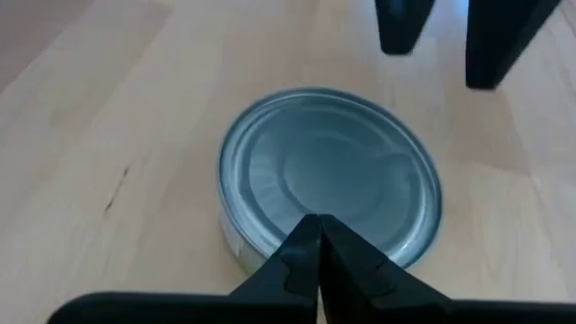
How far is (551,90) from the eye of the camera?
23.7 cm

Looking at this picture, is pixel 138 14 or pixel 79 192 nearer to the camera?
pixel 79 192

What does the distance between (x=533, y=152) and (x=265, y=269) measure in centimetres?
19.8

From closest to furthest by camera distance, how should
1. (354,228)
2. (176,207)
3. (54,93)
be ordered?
(354,228) < (176,207) < (54,93)

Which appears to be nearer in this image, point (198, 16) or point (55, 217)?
point (55, 217)

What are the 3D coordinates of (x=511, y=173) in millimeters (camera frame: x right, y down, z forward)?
(122, 7, 183)

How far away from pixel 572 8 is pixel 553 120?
7.36 inches

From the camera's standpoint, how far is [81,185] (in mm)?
136

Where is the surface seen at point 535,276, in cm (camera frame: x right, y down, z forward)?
(11.1, 5.2, 14.9)

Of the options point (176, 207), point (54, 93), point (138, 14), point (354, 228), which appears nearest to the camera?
point (354, 228)

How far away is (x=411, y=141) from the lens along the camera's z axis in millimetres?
140

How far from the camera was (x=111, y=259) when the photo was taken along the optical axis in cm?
12.2

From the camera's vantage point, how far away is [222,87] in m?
0.18

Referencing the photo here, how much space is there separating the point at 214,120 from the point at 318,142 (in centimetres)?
6.2

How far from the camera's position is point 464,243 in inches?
6.01

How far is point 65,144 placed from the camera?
14.5 cm

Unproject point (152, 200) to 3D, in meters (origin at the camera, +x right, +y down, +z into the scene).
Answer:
(-0.056, 0.016, 0.138)

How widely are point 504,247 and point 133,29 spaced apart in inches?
8.99

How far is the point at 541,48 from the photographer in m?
0.27

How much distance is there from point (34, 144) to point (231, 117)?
0.09 m

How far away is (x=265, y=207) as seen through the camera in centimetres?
11.4

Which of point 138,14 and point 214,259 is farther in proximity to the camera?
point 138,14

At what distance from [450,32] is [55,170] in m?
0.27
